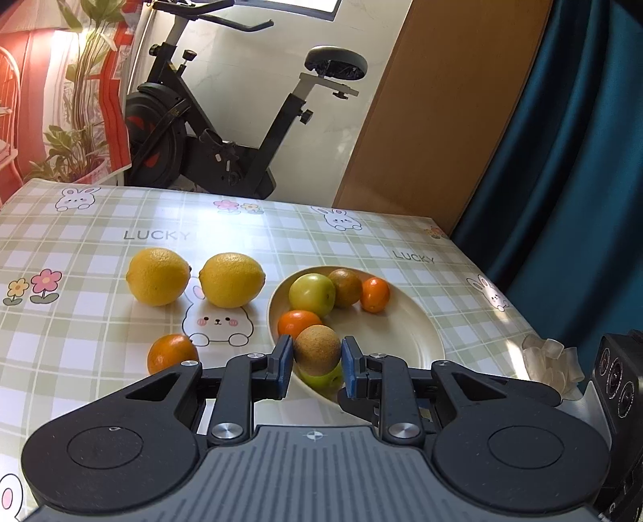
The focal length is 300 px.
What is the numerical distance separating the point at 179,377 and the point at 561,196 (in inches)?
26.12

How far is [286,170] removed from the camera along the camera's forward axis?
4.459 feet

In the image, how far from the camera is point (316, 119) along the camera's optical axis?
122.1 cm

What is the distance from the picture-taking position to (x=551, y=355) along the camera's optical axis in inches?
12.79

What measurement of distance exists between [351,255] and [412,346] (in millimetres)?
171

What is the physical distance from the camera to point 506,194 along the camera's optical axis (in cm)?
57.1

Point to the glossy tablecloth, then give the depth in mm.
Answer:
(225, 224), 405 mm

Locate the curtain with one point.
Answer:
[582, 160]

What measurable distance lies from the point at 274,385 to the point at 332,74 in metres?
0.967

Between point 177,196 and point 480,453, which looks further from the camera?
point 177,196

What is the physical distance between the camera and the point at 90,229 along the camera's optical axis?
30.6 cm

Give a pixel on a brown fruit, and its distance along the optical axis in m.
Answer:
(317, 349), 0.137 m

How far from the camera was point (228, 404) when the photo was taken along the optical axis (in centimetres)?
7.1

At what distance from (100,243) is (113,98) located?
90.4 cm

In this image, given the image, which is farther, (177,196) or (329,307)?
(177,196)

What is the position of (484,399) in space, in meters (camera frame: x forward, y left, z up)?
(0.073, -0.050, -0.038)

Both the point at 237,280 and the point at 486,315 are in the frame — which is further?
the point at 486,315

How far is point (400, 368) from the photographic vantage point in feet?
0.298

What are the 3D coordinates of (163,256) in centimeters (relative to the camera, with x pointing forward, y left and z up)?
(24.3, 13.4, 1.3)

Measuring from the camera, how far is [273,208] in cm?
48.1
